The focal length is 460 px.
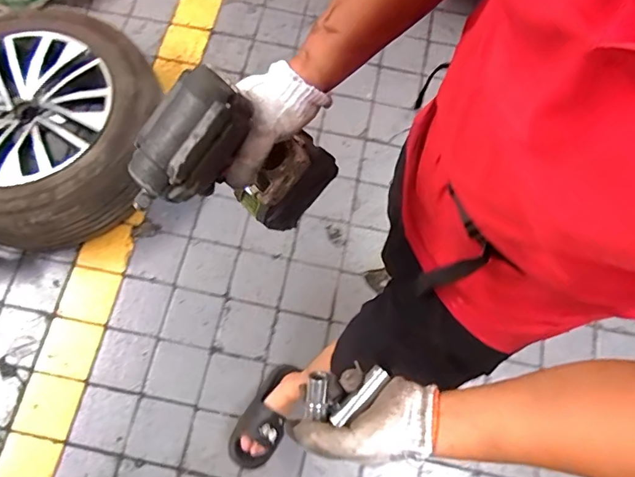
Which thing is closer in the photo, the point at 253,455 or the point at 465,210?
the point at 465,210

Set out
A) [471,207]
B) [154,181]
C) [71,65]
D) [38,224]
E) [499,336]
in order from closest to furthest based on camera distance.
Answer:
1. [154,181]
2. [471,207]
3. [499,336]
4. [38,224]
5. [71,65]

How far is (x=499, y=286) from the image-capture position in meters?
0.504

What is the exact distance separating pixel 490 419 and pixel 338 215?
1.056 meters

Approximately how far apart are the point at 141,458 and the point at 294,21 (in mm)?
1476

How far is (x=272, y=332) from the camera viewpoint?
1320 millimetres

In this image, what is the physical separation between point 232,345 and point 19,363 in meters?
0.599

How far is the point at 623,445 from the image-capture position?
1.109 feet

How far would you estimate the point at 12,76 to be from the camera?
4.523 ft

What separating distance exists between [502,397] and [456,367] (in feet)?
0.774

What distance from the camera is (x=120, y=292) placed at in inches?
52.79

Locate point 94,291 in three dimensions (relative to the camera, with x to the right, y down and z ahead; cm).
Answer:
(-66.6, 15.8, 138.3)

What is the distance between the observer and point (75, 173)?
3.958 ft

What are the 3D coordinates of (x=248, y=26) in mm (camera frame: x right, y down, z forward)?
(-249, -768, 1673)

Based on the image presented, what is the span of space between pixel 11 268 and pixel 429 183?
1.401 metres

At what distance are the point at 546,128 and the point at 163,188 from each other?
0.297m

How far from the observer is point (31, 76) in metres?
1.368

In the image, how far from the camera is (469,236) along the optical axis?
46.2 centimetres

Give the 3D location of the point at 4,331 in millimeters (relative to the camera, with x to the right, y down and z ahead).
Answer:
(-901, 268, 1339)

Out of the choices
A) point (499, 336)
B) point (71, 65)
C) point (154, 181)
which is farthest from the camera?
point (71, 65)

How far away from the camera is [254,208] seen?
575 millimetres

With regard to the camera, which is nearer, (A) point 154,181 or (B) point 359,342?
(A) point 154,181

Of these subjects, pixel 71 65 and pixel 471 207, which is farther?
pixel 71 65
